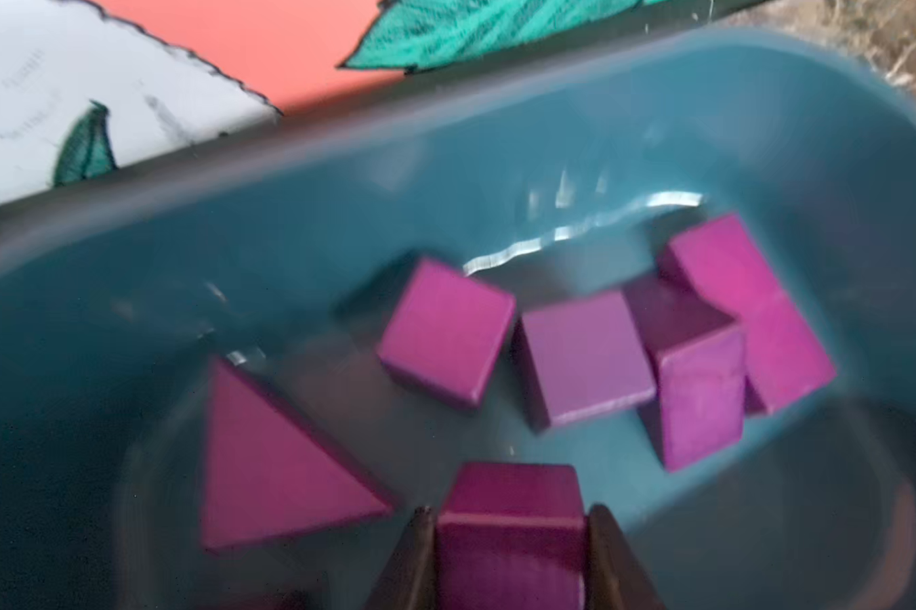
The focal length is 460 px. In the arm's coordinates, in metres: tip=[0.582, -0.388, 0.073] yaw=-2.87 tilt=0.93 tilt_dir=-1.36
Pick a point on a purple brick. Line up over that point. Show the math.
Purple brick: at (510, 579)
Spot straight below the gripper: (511, 528)
Error right in the picture ≈ -0.002 m
Error up in the picture ≈ -0.007 m
Picture right, in the arm's axes = (cos(yaw), sin(yaw)) = (cos(-2.87), sin(-2.87)) = (-0.963, -0.268)
Picture up, in the arm's axes = (-sin(yaw), cos(yaw)) = (0.268, -0.963)
Move = error right × picture right + error up × picture up = -0.002 × (-0.963, -0.268) + (-0.007) × (0.268, -0.963) = (0.000, 0.007) m
Target = tip + move = (0.582, -0.388) + (0.000, 0.007) = (0.582, -0.381) m
Length of the move = √(0.000² + 0.007²) = 0.007 m
Lined up already (within 0.02 m)? 0.007 < 0.02, so yes
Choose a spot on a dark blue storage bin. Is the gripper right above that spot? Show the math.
Dark blue storage bin: at (574, 146)
Spot straight below the gripper: (511, 528)
Error right in the picture ≈ 0.019 m
Error up in the picture ≈ 0.094 m
Picture right, in the arm's axes = (cos(yaw), sin(yaw)) = (cos(-2.87), sin(-2.87)) = (-0.963, -0.268)
Picture up, in the arm's axes = (-sin(yaw), cos(yaw)) = (0.268, -0.963)
Move = error right × picture right + error up × picture up = 0.019 × (-0.963, -0.268) + 0.094 × (0.268, -0.963) = (0.007, -0.096) m
Target = tip + move = (0.582, -0.388) + (0.007, -0.096) = (0.589, -0.484) m
Length of the move = √(0.007² + (-0.096)²) = 0.096 m
Lined up (within 0.02 m)? 0.096 ≥ 0.02, so no
